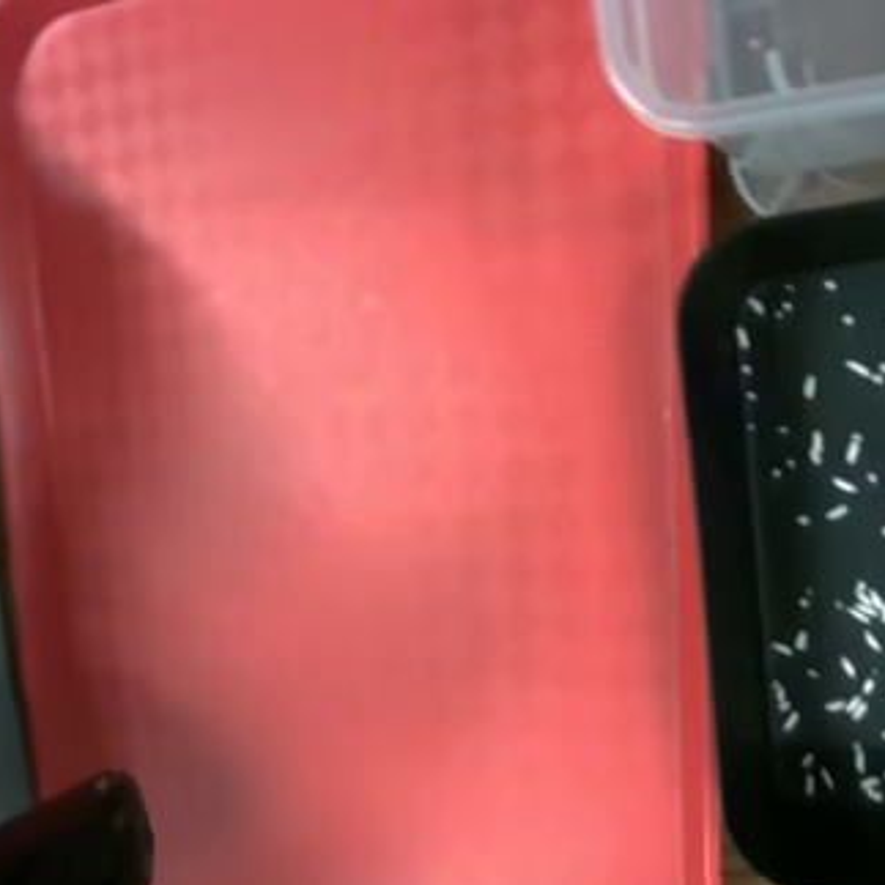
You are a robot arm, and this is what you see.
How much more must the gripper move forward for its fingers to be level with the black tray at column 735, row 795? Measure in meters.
0.126 m
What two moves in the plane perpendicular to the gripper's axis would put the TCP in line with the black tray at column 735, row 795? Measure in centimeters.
right by 4.6 cm, down by 11.6 cm
